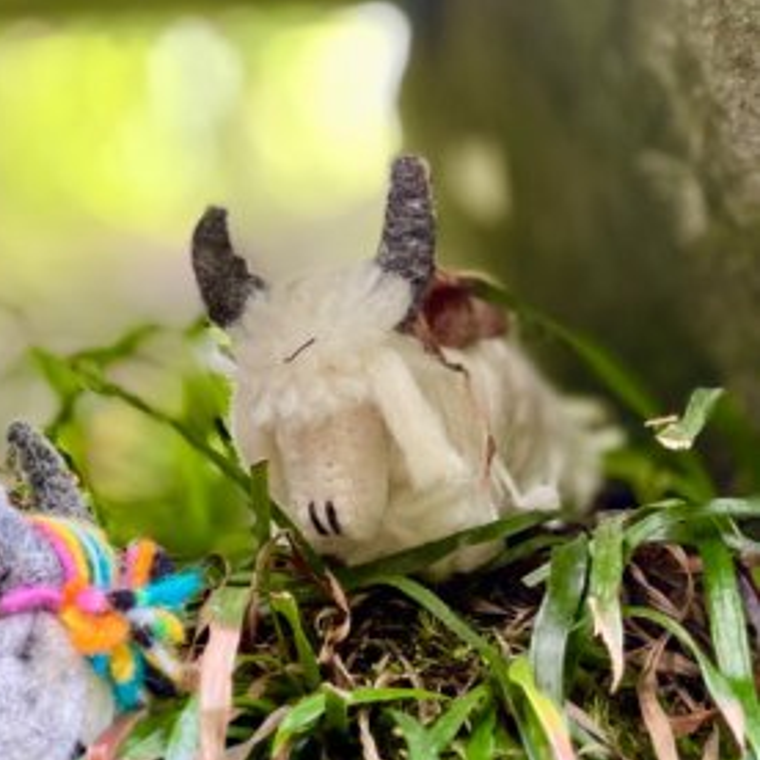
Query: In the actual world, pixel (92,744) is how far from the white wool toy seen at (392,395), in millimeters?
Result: ~84 mm.
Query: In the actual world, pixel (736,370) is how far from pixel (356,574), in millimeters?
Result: ~130 mm.
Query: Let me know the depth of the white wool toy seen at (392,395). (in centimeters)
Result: ~38.0 cm.
